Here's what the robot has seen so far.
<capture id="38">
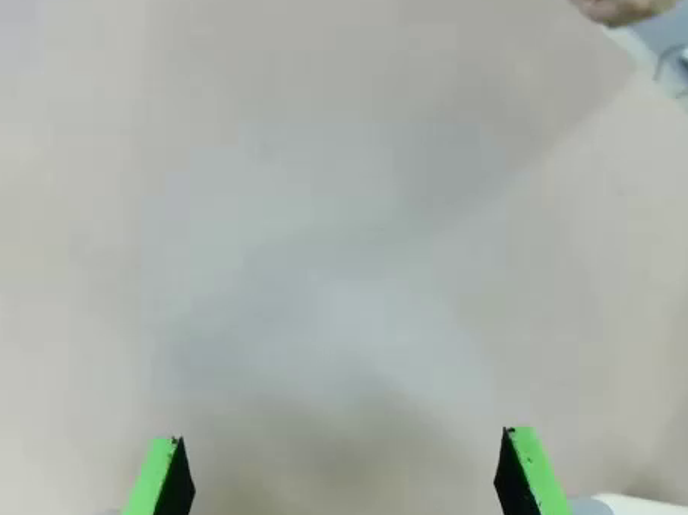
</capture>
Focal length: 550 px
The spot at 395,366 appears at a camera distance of 25.2 cm.
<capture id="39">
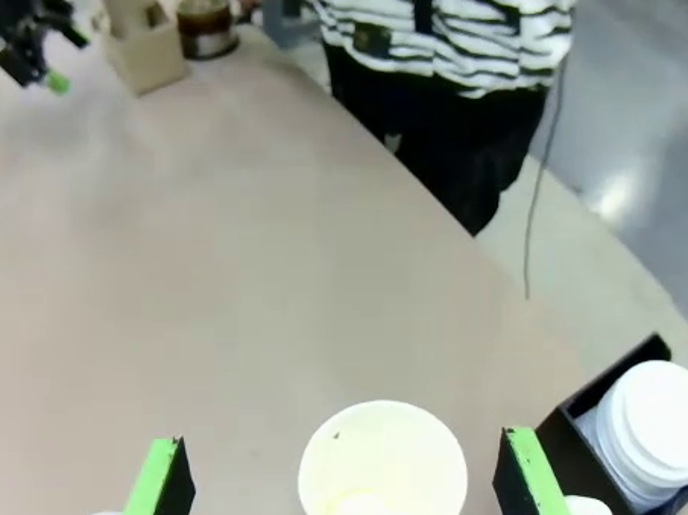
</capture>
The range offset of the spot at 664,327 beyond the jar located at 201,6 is 89.1 cm.
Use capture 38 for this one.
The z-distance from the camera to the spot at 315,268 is 25.3 cm.
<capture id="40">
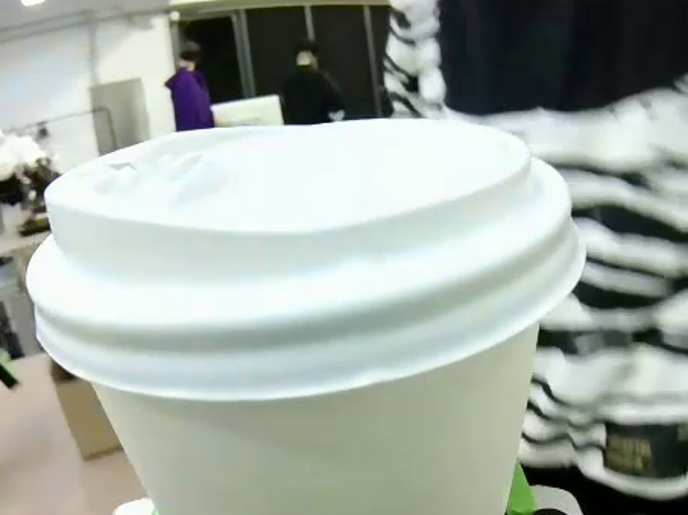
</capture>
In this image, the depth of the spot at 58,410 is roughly 63.5 cm.
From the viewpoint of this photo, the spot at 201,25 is 598.2 cm away.
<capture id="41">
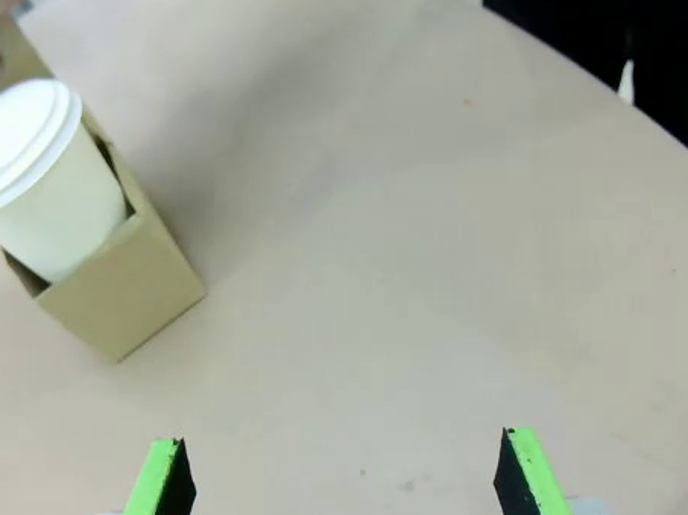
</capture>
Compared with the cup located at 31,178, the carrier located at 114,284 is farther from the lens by 8.2 cm.
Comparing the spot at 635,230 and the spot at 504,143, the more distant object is the spot at 504,143.
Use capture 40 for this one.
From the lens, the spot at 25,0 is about 411.5 cm away.
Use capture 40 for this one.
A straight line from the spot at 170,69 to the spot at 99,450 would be 618.0 cm long.
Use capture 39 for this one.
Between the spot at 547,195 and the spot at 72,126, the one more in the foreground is the spot at 72,126.
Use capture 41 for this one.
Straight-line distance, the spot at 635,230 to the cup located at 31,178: 35.1 cm.
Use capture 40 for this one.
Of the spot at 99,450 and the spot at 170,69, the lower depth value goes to the spot at 99,450.
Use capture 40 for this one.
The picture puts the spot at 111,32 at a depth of 562.8 cm.
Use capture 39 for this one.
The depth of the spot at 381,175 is 64.4 cm.
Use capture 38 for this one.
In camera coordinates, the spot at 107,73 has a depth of 25.2 cm.
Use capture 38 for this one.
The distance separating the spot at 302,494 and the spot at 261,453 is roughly 2.7 cm.
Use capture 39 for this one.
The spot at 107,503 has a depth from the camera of 40.1 cm.
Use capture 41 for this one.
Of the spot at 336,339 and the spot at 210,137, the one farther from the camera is the spot at 210,137.
